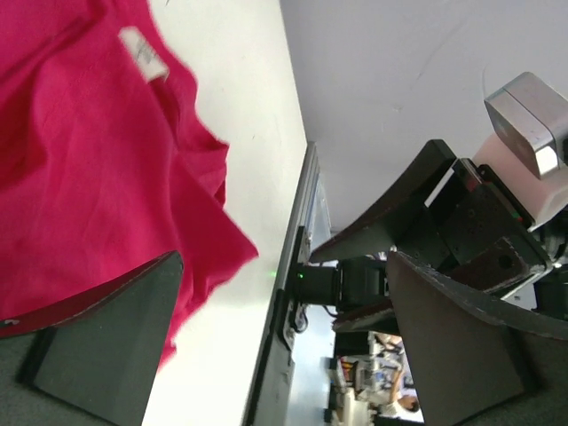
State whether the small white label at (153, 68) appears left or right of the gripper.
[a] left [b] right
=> a
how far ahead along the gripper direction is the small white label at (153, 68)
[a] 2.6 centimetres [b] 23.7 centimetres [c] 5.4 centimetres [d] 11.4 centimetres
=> d
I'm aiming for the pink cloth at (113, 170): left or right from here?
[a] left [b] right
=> a
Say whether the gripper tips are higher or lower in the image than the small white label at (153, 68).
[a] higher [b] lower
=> b
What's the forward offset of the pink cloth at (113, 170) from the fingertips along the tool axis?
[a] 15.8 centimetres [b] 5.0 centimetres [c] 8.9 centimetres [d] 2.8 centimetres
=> b
